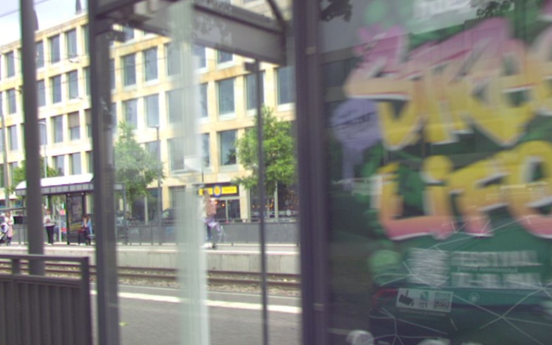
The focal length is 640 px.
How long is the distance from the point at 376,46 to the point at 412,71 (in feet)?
0.55

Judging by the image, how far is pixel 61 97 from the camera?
5935 centimetres

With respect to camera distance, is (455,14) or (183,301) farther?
(183,301)

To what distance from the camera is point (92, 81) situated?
3396 mm

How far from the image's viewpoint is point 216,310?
279 inches

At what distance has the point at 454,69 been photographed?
7.58 ft

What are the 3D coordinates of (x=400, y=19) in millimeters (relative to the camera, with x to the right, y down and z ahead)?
(445, -538, 2399)

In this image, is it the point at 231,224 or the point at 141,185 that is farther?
the point at 141,185

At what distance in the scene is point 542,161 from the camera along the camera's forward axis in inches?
83.5

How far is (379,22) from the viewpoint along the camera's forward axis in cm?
245

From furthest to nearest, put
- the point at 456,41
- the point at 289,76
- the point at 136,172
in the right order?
the point at 136,172, the point at 289,76, the point at 456,41

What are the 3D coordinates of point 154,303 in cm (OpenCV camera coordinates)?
(-153, 159, 774)

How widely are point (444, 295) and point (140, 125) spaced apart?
49.9 m

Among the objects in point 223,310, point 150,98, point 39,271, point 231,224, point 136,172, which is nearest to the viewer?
point 39,271

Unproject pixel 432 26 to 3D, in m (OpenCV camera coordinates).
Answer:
(0.54, -0.49, 2.31)

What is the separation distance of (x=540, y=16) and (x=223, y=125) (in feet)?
148

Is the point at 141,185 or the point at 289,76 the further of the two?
the point at 141,185

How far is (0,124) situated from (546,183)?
232ft

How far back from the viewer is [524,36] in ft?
7.09

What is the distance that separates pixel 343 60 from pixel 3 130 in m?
59.8

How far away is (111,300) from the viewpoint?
8190 mm

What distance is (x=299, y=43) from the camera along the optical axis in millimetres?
2614

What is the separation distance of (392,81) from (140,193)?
4193cm
